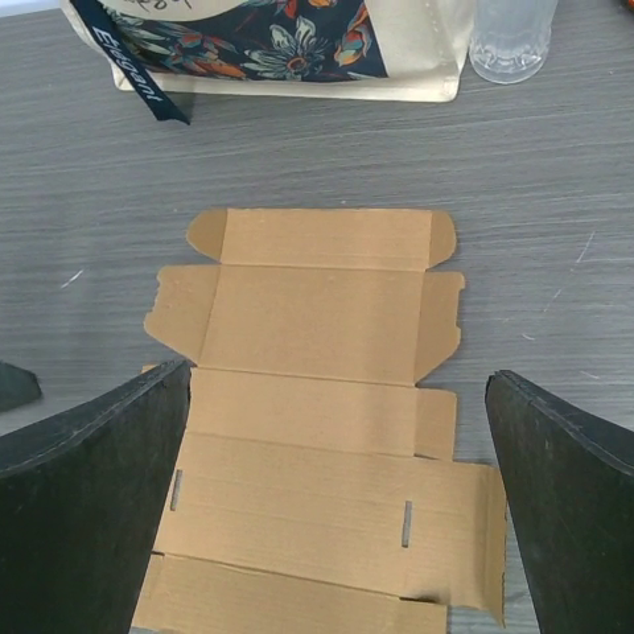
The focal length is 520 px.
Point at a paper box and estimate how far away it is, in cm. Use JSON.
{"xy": [324, 514], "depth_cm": 36.3}
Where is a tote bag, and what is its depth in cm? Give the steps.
Pixel: (350, 49)
Opposite edges: (102, 50), (466, 50)
Span in the image = 466 - 102 = 364 px
Actual span ≈ 28.9 cm
Distance from the camera = focal length · actual span / span in the image = 520 · 28.9 / 364 = 41.3 cm
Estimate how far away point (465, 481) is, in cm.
35.0
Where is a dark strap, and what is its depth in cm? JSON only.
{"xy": [101, 27], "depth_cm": 37.4}
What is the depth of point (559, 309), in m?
0.37
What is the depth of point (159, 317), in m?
0.43
